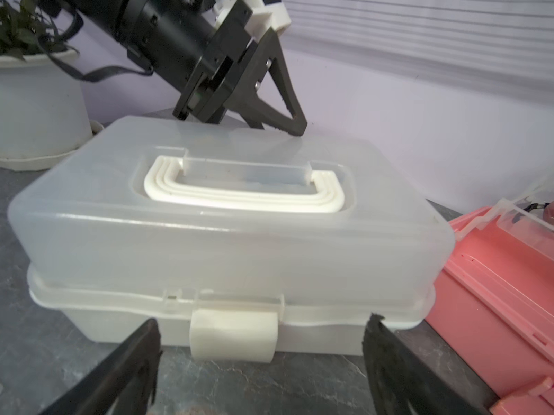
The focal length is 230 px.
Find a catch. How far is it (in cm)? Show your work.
Pixel: (233, 336)
Edges: (189, 332), (278, 337)
Span in pixels = sqrt((278 - 189)^2 + (337 - 332)^2) = 89 px
Real span ≈ 5.4 cm
Depth = focal length * real span / span in pixels = 230 * 5.4 / 89 = 14.0 cm
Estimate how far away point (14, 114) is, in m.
0.321
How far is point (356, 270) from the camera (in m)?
0.137
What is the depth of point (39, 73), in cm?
31.5
